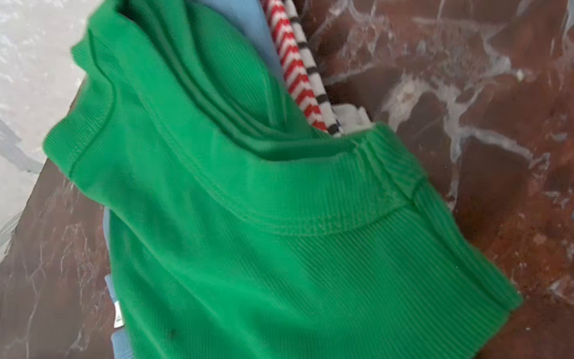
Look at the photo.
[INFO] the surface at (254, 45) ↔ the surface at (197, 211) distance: 89 mm
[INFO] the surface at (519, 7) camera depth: 170 mm
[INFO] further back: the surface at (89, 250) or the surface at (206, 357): the surface at (89, 250)
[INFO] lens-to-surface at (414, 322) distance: 118 mm
